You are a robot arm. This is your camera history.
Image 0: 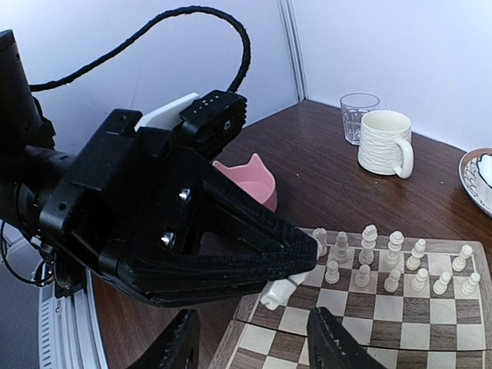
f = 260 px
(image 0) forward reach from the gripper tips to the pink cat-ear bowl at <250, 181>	370 mm.
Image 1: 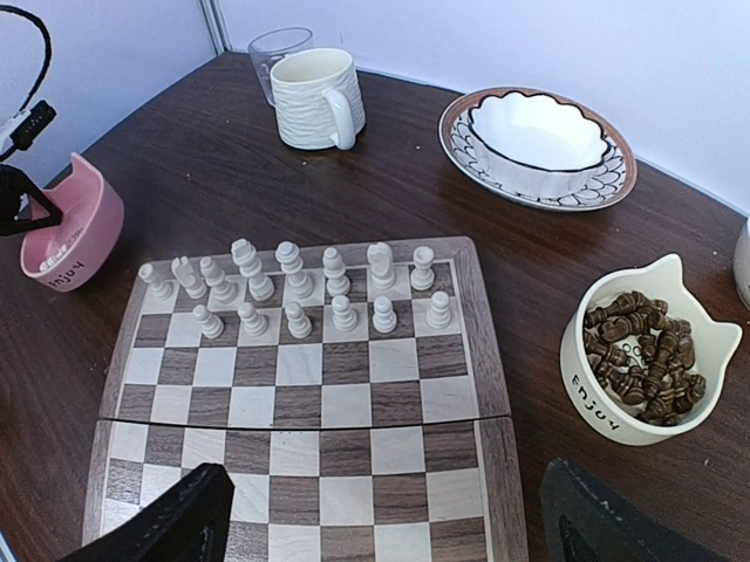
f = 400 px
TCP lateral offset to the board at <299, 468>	50 mm to the left.
